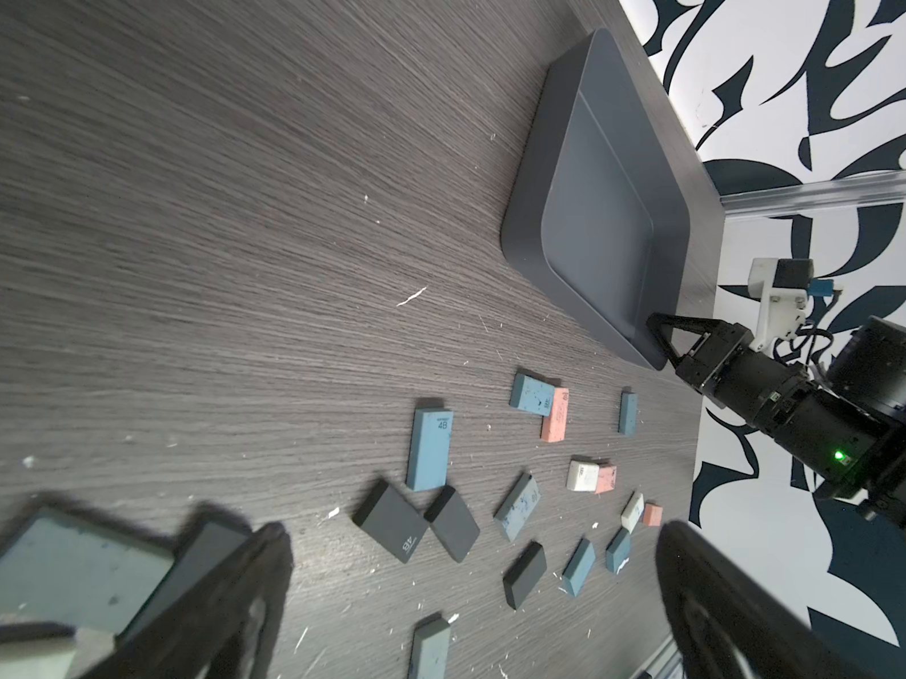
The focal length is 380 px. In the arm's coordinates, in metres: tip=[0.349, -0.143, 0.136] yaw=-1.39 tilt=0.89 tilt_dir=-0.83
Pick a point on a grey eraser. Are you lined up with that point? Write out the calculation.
Grey eraser: pixel (67, 569)
Spot straight below the gripper: (281, 438)
Offset right in the image ≈ -0.070 m
Offset up in the image ≈ -0.024 m
Image right, in the arm's axes = (cos(yaw), sin(yaw)) = (cos(-1.39), sin(-1.39)) = (0.180, -0.984)
Image up, in the arm's axes = (-sin(yaw), cos(yaw)) = (0.984, 0.180)
Move = offset right × image right + offset up × image up = -0.070 × (0.180, -0.984) + (-0.024) × (0.984, 0.180) = (-0.036, 0.065) m
Target = tip + move = (0.349, -0.143) + (-0.036, 0.065) = (0.313, -0.078) m
Distance to move = √((-0.036)² + 0.065²) = 0.074 m
Lined up (within 0.02 m)? 0.074 ≥ 0.02, so no
